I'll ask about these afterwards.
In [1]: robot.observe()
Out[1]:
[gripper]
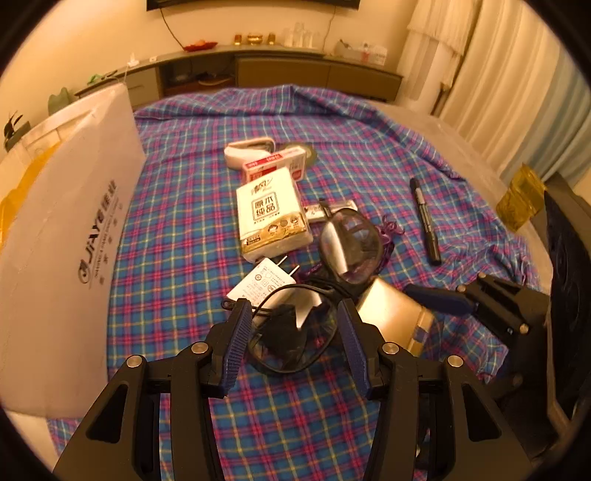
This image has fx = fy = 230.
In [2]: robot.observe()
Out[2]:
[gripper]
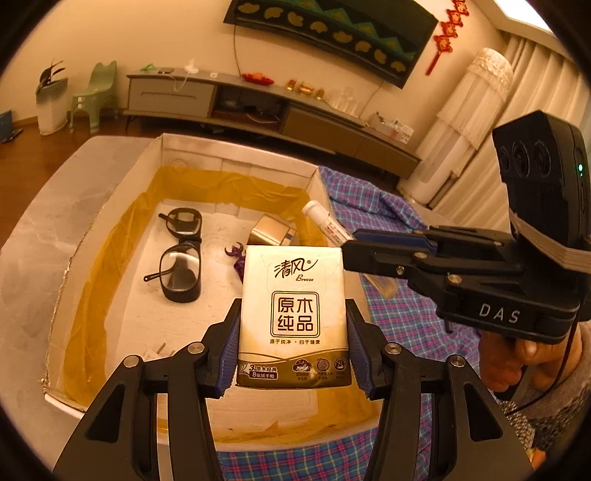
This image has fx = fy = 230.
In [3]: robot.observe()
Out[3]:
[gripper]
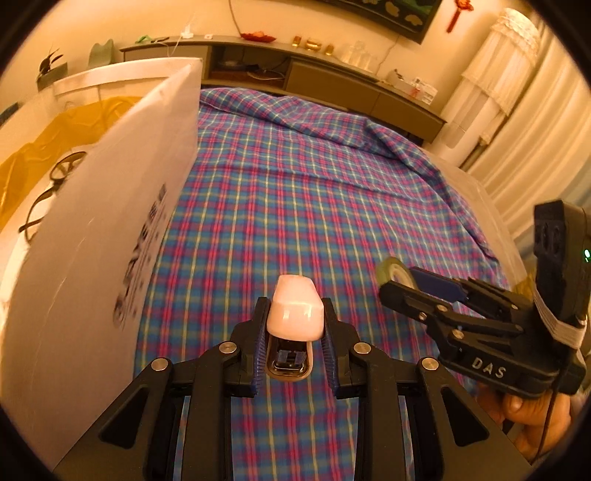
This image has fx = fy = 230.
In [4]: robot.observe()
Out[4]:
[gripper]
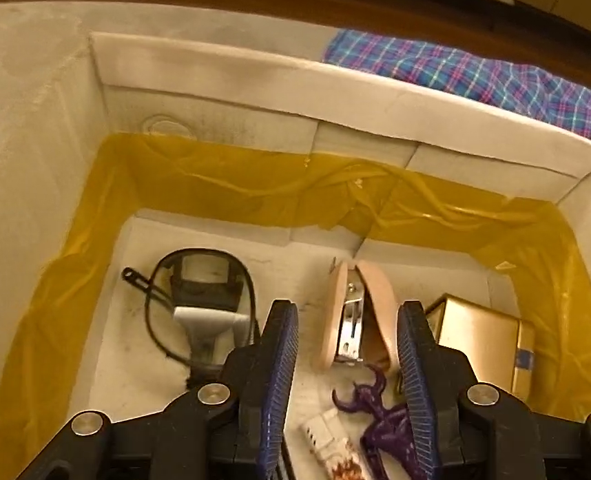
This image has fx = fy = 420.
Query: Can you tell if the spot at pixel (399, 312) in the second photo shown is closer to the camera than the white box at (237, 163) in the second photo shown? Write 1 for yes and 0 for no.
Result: 0
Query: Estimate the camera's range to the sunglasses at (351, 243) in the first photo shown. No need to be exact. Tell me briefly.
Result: Approximately 16cm.
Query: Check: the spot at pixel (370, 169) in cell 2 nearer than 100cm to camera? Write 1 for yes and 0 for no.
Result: 0
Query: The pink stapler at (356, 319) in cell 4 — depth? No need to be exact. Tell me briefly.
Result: Roughly 20cm from the viewpoint.
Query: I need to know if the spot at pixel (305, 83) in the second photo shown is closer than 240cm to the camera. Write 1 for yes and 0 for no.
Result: 1
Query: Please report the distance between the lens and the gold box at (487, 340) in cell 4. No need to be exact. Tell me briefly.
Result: I'd estimate 17cm.
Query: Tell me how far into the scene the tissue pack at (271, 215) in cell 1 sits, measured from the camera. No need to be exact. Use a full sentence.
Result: The camera is 18cm from the tissue pack at (271, 215) in cell 1.
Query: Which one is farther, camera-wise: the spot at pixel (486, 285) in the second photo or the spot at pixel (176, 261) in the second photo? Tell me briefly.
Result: Probably the spot at pixel (176, 261) in the second photo.
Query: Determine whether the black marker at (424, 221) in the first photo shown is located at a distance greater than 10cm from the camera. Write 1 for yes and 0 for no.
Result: 1
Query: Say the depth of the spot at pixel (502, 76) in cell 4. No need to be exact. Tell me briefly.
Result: Around 32cm.
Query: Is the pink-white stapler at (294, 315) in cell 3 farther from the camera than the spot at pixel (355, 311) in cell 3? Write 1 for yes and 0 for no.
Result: 0
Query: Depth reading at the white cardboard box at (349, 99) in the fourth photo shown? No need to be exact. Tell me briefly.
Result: 13cm or so.
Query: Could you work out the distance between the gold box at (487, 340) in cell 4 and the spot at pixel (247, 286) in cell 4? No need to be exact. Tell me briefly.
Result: Somewhere around 12cm.
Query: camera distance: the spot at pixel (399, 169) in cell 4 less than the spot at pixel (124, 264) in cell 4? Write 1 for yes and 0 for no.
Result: 1
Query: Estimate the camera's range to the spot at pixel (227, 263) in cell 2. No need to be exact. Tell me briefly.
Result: About 29cm.
